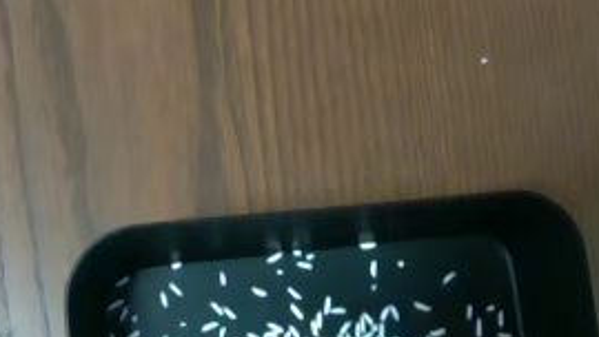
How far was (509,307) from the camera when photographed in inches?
11.69

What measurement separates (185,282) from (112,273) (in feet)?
0.096

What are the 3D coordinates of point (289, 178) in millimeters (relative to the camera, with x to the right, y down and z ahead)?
(-4, 5, 297)

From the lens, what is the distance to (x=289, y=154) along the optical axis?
29.9cm

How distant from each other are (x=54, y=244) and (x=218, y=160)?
0.072 metres

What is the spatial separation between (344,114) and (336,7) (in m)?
0.047

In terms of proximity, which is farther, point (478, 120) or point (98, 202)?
point (478, 120)

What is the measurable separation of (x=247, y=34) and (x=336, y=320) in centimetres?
12.4

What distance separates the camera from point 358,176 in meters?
0.302

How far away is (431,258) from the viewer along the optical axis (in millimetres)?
296

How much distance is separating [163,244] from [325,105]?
0.093 metres

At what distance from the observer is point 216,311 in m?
0.276

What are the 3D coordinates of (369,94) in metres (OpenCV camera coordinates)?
(0.030, -0.031, 0.312)

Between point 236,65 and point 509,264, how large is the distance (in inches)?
5.55

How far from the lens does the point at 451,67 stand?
32.2 cm

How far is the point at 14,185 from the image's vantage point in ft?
0.909

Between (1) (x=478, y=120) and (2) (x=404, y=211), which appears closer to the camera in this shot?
(2) (x=404, y=211)

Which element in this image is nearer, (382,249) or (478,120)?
(382,249)

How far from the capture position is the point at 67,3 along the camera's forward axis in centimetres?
29.8

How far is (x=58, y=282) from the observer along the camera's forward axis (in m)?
0.271

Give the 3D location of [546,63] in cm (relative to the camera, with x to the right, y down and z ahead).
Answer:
(11.1, -4.7, 33.1)
